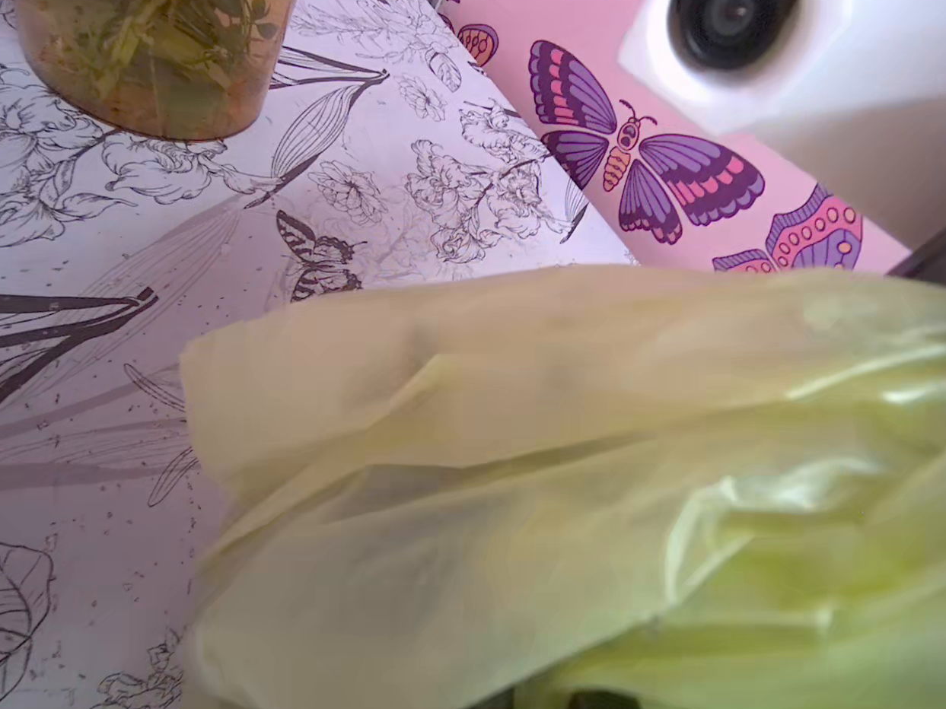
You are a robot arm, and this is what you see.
Prompt: How much reach is still needed along the approach axis to get level with the potted plant?
Response: Approx. 27 centimetres.

Prompt: Where does the potted plant sit laterally compared with the fingertips?
Response: 22 centimetres to the left.

Prompt: Teleop check: in the wrist view, should I jog up or down to line up with the potted plant, and how far?
Response: 9 centimetres up.

